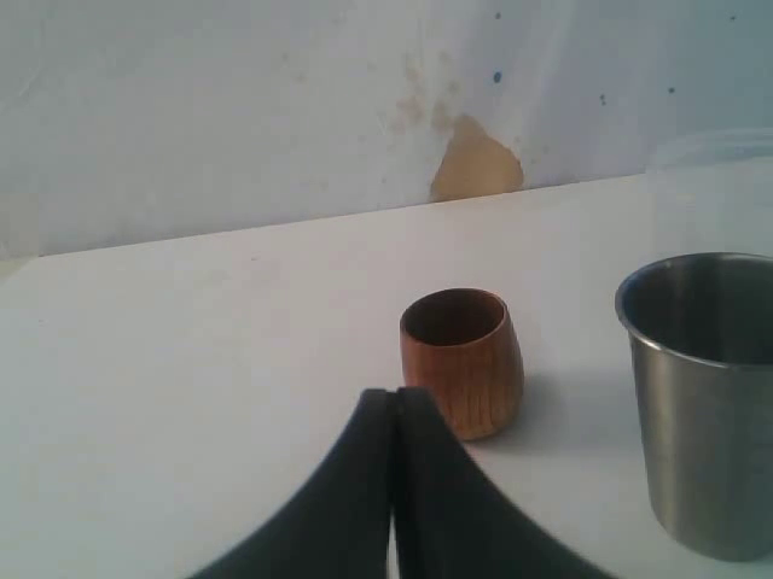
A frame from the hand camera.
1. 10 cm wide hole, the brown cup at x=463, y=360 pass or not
yes
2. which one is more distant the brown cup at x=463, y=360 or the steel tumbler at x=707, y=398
the brown cup
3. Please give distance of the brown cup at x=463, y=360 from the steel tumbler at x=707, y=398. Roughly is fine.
13 cm
